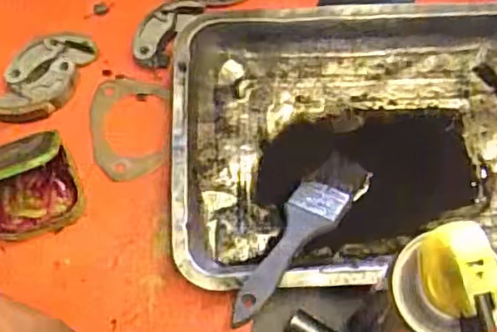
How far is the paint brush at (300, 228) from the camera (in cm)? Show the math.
Opposite edges: (364, 168), (231, 321)
Physical span across the line of sight ≈ 16.7 cm
Apparent span = √((364 − 231)² + (321 − 168)²) = 203 px
Focal length ≈ 610 px
Distance = focal length × physical span / apparent span = 610 × 16.7 / 203 = 50.2 cm
